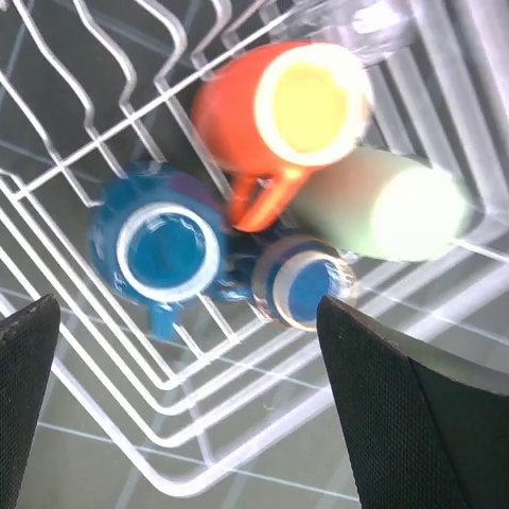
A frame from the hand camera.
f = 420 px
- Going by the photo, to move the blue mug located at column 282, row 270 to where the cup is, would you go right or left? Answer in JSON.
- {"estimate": "right"}
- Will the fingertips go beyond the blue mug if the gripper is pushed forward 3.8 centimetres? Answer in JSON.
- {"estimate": false}
